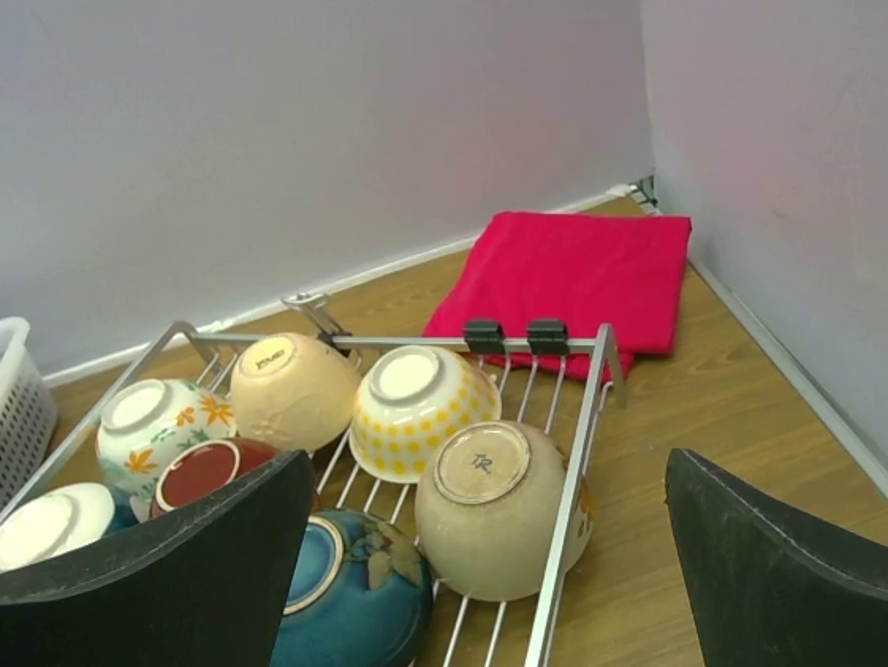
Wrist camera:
Input: If the camera pans steadily, which direction, right or left, keeps the red bowl at column 209, row 466 in view the longest?
Output: left
Input: Rotating the image by a full turn, which half holds the red bowl at column 209, row 466, right or left?
Output: left
